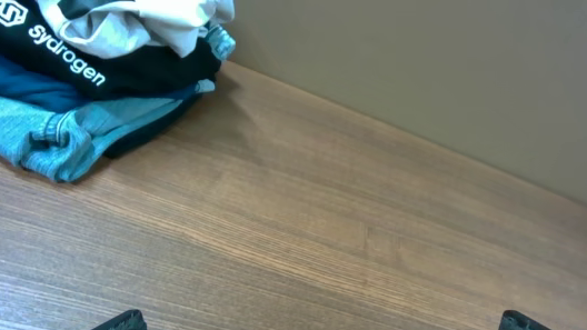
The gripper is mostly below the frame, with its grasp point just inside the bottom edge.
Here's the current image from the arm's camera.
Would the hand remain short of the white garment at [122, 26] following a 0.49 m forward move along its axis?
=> No.
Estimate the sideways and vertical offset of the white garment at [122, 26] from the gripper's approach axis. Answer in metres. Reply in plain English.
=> In the gripper frame, pointing the fingers straight at the white garment at [122, 26] calls for a shift of 0.162 m left and 0.072 m up.
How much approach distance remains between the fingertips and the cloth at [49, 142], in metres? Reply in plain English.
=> Depth-wise, along the approach, the cloth at [49, 142] lies in front of the fingers by 0.201 m.
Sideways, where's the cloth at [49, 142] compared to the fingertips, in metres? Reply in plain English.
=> The off-center distance of the cloth at [49, 142] from the gripper centerline is 0.217 m left.
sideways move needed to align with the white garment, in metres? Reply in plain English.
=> The left/right gap between the gripper fingers and the white garment measures 0.162 m left.
